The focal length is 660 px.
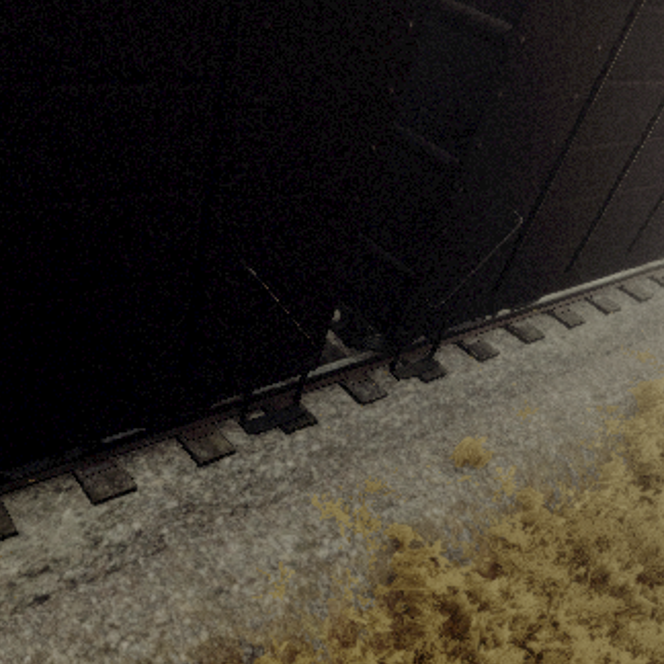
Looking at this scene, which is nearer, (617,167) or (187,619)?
(187,619)

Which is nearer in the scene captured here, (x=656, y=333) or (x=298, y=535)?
(x=298, y=535)

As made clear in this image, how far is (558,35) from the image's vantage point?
515cm

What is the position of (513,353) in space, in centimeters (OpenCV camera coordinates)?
(231, 38, 889)

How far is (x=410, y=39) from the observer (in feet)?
13.8

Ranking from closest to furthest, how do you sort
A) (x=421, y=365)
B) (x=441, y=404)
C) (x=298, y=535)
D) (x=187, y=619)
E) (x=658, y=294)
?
(x=187, y=619)
(x=298, y=535)
(x=421, y=365)
(x=441, y=404)
(x=658, y=294)

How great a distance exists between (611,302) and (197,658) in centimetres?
868

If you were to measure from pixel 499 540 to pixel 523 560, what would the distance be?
34 cm

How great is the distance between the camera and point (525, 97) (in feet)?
17.4

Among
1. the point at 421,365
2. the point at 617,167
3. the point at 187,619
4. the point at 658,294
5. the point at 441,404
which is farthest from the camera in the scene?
the point at 658,294

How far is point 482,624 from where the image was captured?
559cm

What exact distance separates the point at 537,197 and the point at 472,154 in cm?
131

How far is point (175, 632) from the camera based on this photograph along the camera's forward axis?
4485 millimetres

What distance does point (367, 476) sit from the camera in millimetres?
6458

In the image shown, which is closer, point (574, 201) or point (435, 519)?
point (435, 519)

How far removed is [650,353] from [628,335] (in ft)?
1.35

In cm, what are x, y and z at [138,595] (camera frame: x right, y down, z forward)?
(-149, 204, 466)

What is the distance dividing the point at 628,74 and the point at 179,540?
208 inches

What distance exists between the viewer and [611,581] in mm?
6462

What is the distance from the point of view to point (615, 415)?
28.5ft

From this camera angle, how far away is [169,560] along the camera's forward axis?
4996 mm

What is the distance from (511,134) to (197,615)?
4341 mm

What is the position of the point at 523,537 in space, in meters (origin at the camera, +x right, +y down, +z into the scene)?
(1.84, 2.03, 6.27)
